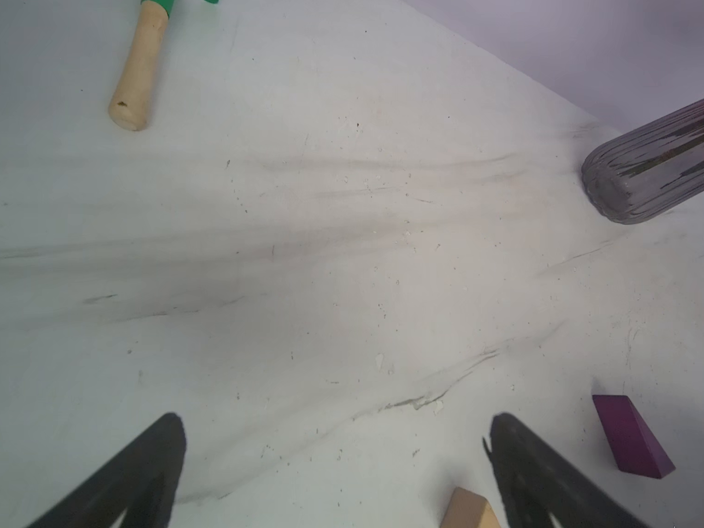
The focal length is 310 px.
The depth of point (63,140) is 188 mm.
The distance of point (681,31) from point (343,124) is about 459 mm.
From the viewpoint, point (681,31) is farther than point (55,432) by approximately 245 mm.
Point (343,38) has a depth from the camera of 316 mm.
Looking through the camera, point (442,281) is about 265 mm away.
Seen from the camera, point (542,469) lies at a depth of 75 mm.
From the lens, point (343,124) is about 279 mm away.
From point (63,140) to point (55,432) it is 160 mm.
